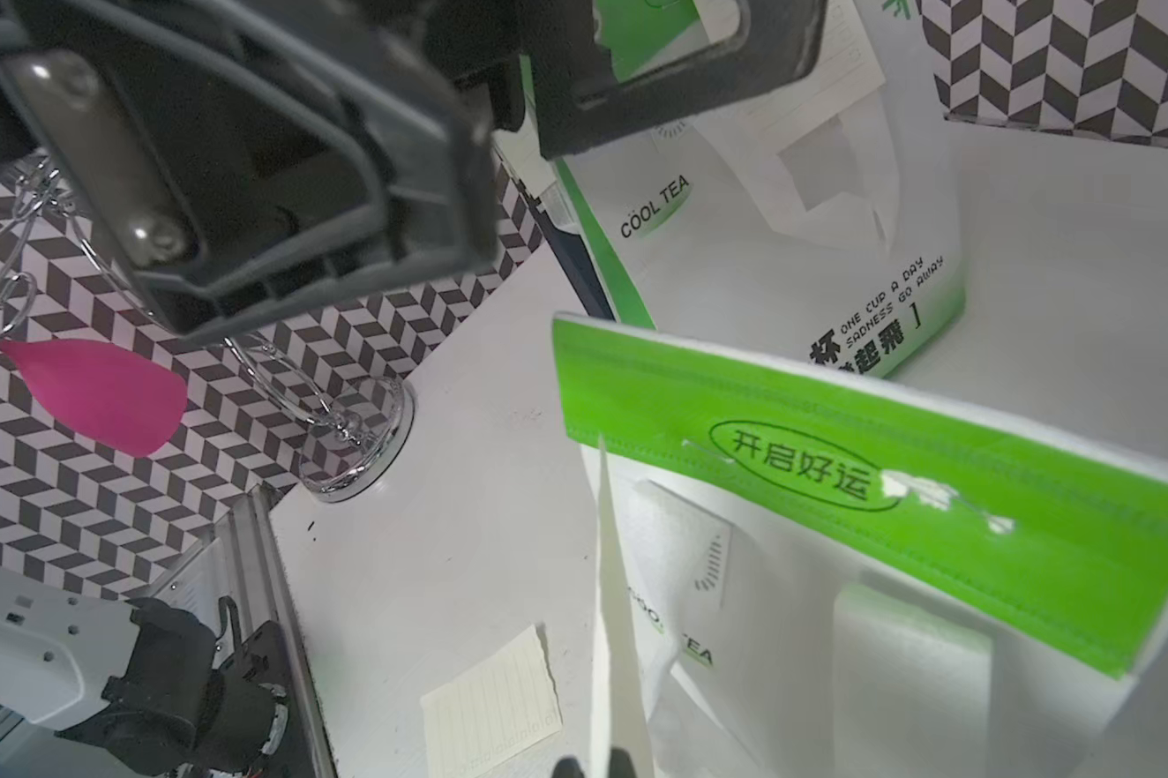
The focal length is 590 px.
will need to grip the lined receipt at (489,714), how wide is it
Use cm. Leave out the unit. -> 6.4
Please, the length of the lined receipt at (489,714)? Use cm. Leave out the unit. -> 9.8
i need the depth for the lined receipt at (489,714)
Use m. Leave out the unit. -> 0.397
